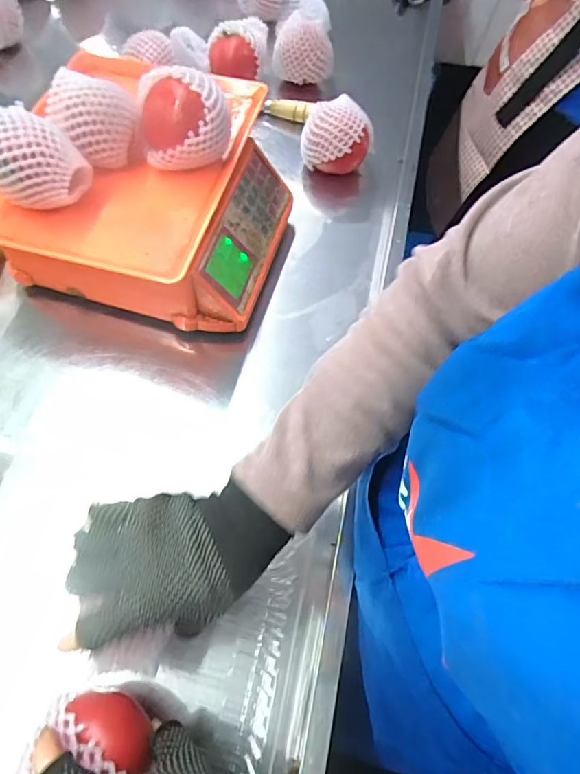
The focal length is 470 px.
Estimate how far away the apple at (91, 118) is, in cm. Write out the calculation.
Opposite edges: (93, 77), (93, 167)
True span ≈ 8.8 cm
Apparent span = 167 - 77 = 90 px
Depth = focal length · true span / apparent span = 470 · 8.8 / 90 = 46.0 cm
